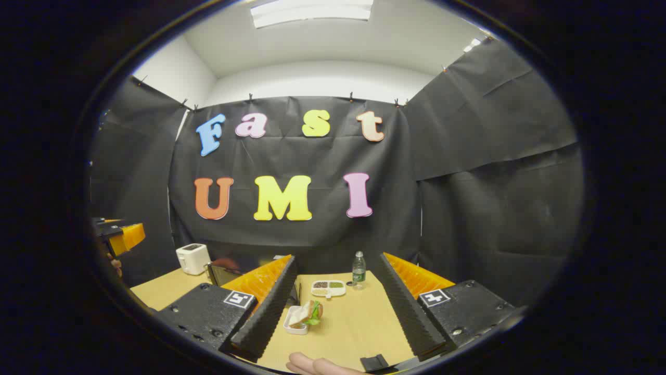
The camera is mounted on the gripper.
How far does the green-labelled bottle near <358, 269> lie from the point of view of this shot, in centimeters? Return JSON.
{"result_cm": 67.6}
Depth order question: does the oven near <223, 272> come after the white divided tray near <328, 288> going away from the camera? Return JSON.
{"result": false}
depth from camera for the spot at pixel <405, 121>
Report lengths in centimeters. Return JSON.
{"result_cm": 118.6}
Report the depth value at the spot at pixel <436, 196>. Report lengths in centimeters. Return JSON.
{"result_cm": 88.4}
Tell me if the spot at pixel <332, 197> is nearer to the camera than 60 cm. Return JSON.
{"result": false}
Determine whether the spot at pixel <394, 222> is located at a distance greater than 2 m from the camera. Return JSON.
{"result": false}
